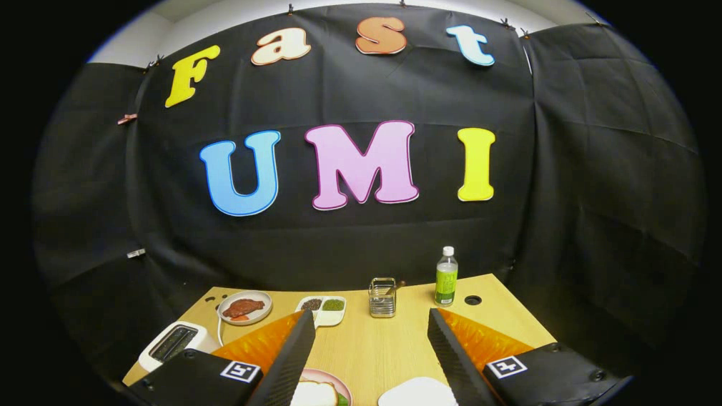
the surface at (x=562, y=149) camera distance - 64.0 cm
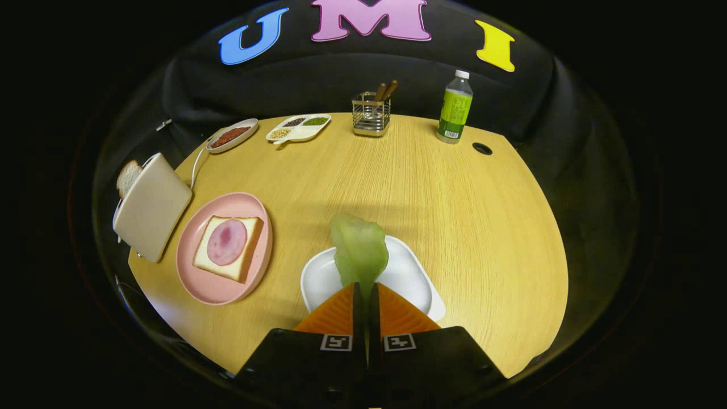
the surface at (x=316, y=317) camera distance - 9.1 cm
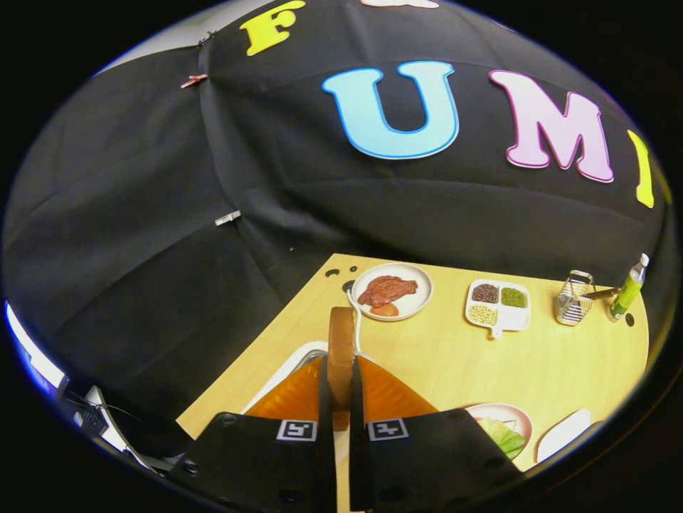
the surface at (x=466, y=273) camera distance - 57.4 cm
